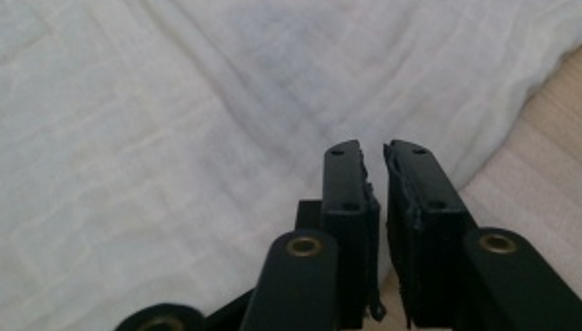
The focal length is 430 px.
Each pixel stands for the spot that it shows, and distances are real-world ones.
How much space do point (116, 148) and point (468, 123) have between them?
0.109m

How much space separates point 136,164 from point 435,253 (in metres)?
0.098

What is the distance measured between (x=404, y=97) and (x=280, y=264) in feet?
0.278

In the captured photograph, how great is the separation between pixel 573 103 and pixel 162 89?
13.1 centimetres

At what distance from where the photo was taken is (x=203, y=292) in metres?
0.121

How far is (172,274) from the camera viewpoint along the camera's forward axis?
0.124 meters

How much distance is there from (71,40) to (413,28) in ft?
0.388

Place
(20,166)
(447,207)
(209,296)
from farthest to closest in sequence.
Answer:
1. (20,166)
2. (209,296)
3. (447,207)

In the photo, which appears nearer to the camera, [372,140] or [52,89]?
[372,140]

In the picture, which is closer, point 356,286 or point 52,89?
point 356,286

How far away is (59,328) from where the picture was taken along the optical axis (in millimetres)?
123

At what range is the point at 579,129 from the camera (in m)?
0.121

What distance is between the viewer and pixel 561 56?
0.423ft

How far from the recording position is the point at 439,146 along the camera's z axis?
0.125 metres

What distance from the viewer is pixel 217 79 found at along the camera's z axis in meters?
0.142

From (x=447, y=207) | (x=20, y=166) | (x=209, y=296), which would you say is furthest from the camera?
(x=20, y=166)

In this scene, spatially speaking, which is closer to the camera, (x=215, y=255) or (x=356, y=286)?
(x=356, y=286)

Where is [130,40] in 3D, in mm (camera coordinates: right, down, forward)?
(-55, -43, 152)

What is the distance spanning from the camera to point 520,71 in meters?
0.129

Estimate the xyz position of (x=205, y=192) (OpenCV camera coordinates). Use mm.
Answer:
(-25, 8, 130)

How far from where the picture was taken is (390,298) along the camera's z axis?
4.23 inches

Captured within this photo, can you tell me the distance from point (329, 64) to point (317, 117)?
0.020 m

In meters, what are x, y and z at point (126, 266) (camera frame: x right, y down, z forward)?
(-0.045, 0.028, 0.126)
